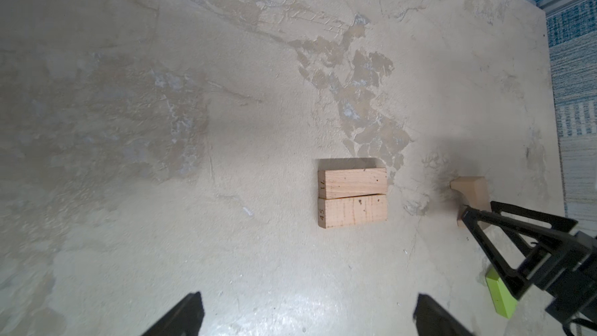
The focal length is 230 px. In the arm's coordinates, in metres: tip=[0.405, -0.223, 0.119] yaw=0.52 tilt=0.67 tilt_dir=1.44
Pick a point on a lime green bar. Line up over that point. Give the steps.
Lime green bar: at (506, 303)
Where the gripper would land: (252, 229)
Offset right in the picture ≈ 0.358 m
Offset up in the picture ≈ -0.131 m
Picture right, in the arm's axes = (cos(yaw), sin(yaw)) = (cos(0.52), sin(0.52)) = (0.868, 0.497)
Picture up, in the arm's axes = (-sin(yaw), cos(yaw)) = (-0.497, 0.868)
Move = offset right × picture right + offset up × picture up = 0.358 × (0.868, 0.497) + (-0.131) × (-0.497, 0.868) = (0.376, 0.064) m
Target = tip + move = (0.405, -0.223) + (0.376, 0.064) = (0.781, -0.159) m
Length of the move = √(0.376² + 0.064²) = 0.381 m
Lined up before moving (within 0.02 m)? 0.381 ≥ 0.02, so no
